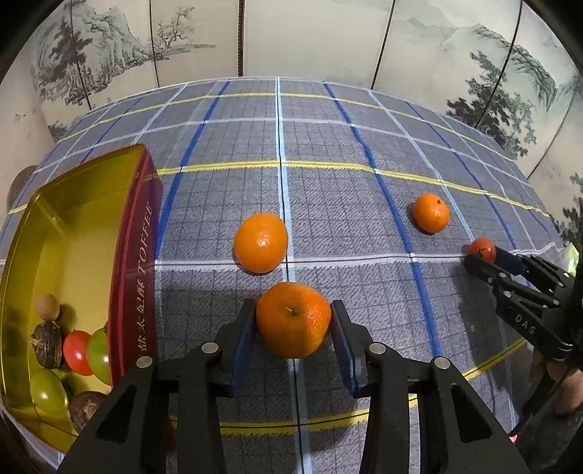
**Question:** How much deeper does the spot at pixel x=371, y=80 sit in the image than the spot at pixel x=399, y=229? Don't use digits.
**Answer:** forty-five centimetres

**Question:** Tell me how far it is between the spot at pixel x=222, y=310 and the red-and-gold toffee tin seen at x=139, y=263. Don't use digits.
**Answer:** six centimetres

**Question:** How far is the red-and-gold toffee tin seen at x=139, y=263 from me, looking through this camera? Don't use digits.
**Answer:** twelve centimetres

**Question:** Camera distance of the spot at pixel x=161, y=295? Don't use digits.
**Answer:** thirteen centimetres

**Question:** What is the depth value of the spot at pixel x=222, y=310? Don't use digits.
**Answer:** fourteen centimetres

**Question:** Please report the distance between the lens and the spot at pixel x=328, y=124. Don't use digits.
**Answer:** twenty-seven centimetres

